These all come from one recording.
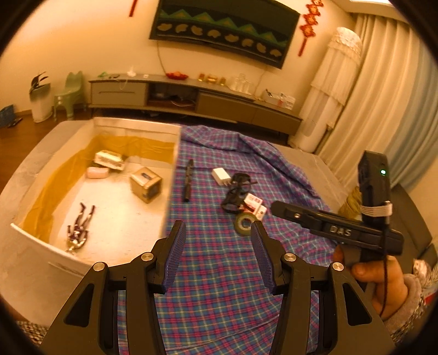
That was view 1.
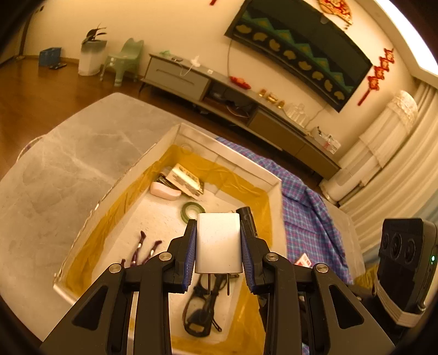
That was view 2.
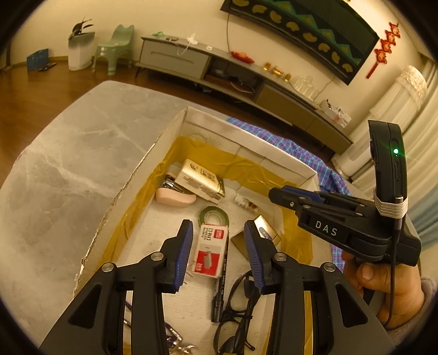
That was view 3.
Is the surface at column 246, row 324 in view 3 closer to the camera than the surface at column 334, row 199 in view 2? Yes
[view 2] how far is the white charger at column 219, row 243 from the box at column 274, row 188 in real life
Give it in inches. 9.6
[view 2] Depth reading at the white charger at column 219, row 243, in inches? 4.1
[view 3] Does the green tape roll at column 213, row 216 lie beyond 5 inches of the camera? Yes
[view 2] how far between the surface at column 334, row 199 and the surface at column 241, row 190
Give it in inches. 78.3
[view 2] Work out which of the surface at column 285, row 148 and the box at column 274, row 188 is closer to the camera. box at column 274, row 188
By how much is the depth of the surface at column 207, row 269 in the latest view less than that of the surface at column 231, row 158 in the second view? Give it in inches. 4.6
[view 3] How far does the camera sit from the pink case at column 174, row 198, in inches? 9.2
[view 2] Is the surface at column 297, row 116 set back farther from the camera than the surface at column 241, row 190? Yes
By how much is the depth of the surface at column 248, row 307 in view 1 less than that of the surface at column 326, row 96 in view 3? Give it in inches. 45.7
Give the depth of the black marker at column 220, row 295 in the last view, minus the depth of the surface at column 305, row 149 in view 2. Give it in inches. -51.2
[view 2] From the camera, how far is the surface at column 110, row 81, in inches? 54.0
